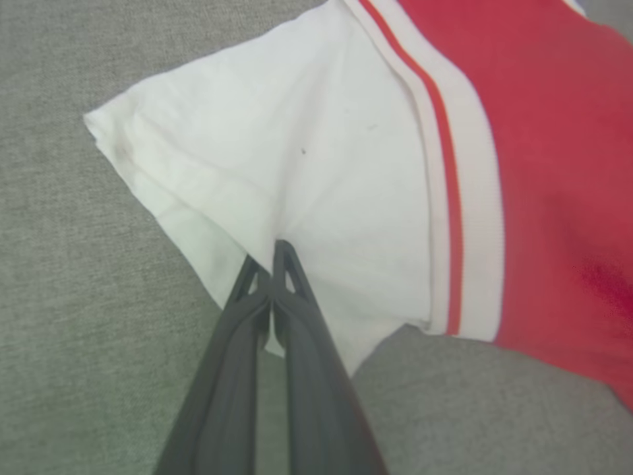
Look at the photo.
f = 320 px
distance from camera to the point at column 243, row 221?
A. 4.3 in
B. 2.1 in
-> A
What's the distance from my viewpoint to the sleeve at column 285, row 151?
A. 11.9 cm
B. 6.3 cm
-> A
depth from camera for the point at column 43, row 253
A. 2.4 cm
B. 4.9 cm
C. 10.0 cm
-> C
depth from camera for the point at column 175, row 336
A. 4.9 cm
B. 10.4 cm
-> B
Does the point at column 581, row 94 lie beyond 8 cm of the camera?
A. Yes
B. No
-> A
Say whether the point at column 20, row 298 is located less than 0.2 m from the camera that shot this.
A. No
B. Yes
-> B
